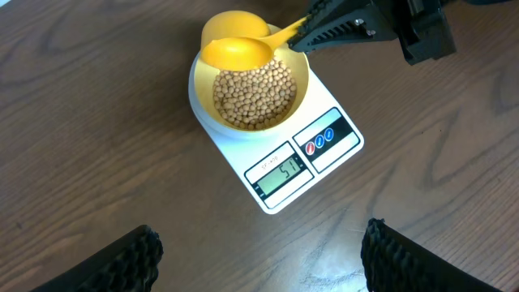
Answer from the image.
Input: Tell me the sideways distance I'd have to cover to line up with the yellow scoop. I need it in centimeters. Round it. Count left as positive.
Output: +2
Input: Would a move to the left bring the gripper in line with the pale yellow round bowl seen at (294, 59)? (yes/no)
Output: no
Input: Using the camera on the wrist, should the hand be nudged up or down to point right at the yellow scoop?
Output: up
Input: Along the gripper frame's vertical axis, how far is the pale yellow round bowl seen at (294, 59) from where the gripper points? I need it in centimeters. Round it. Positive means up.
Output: +3
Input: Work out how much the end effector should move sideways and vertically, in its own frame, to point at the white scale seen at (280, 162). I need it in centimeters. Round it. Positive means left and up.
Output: [-2, -8]
